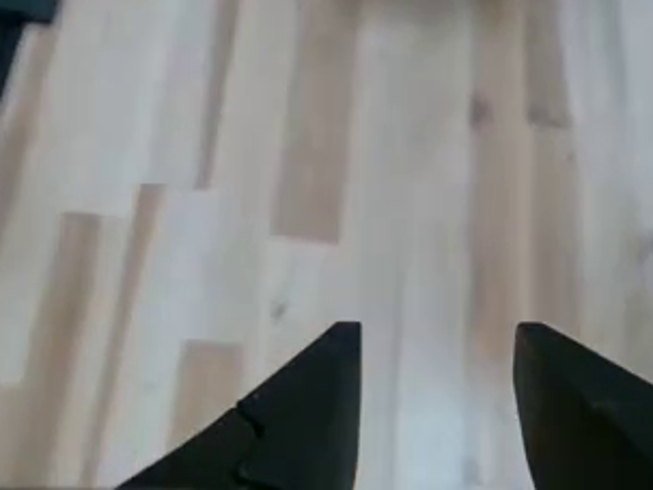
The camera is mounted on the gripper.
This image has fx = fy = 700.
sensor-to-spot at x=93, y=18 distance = 50.5 cm
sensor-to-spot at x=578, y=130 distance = 51.8 cm
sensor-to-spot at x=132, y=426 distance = 41.2 cm
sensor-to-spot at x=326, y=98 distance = 50.3 cm
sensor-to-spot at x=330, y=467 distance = 7.6 cm
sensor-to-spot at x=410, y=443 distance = 42.5 cm
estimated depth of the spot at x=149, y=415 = 41.6 cm
